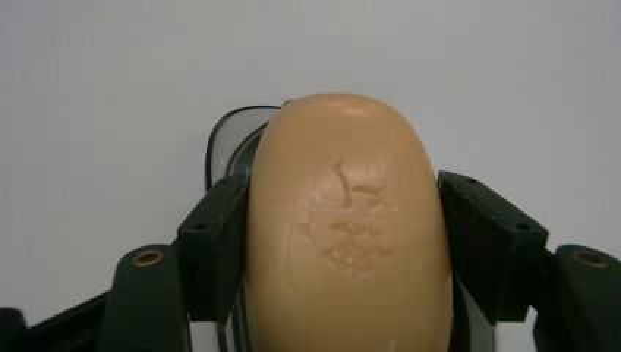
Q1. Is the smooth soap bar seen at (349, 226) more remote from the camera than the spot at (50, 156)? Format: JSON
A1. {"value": false}

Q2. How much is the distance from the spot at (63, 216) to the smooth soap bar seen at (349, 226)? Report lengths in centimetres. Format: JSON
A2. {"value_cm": 16.5}

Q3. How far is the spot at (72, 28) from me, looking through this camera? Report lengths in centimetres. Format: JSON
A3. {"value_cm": 24.1}

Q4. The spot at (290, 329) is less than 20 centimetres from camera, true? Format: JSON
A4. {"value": true}

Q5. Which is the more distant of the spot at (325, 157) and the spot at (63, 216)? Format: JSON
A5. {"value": "spot at (63, 216)"}

